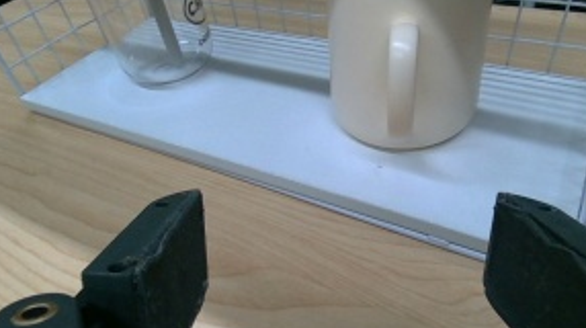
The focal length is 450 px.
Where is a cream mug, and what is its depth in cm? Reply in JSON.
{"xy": [410, 48], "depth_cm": 18.5}
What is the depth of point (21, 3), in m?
0.55
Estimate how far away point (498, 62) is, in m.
0.33
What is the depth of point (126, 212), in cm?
26.6
